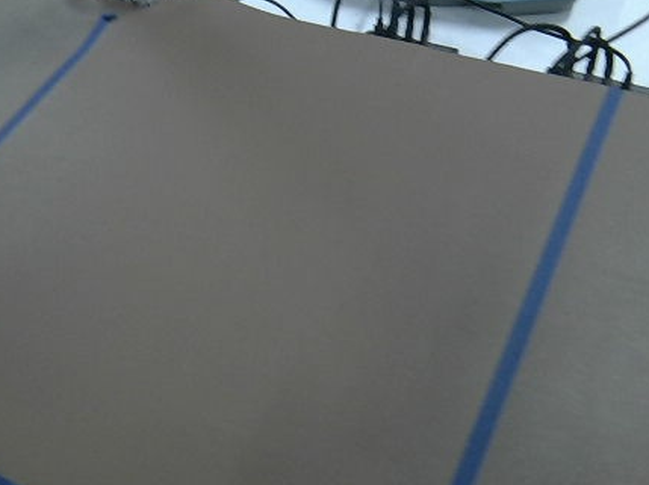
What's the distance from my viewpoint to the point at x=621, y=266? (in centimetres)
40.5 cm
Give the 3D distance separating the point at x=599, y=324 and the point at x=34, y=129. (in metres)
0.417 m
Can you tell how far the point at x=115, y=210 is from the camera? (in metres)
0.468 m
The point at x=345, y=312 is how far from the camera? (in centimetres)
40.5 cm
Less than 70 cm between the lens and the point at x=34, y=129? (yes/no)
Yes
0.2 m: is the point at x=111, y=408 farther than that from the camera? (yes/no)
Yes
